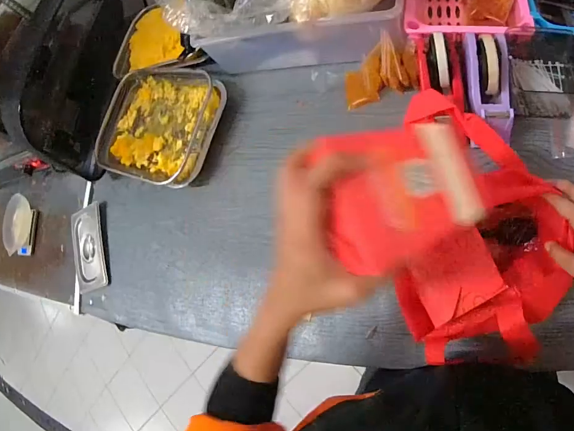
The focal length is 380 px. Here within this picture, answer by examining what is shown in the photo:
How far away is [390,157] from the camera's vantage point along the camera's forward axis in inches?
9.32

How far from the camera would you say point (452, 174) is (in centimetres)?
24.5

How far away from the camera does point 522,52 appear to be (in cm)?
46.9

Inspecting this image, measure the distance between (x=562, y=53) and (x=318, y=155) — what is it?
0.504m

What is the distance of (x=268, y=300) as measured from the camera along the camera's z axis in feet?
0.910

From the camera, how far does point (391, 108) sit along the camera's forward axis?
21.38 inches

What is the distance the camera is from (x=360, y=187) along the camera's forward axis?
230 millimetres

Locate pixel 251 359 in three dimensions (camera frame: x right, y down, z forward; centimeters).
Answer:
(-3.4, 11.9, 30.1)

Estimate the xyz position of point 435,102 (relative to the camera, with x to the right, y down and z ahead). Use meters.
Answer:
(0.177, -0.140, 0.422)

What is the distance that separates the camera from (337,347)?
51.3 cm

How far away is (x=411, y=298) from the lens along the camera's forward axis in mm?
391

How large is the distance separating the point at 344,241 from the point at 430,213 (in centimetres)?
6.1

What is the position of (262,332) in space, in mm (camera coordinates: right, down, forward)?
(-21, 91, 288)

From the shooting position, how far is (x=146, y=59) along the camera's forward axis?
0.737m
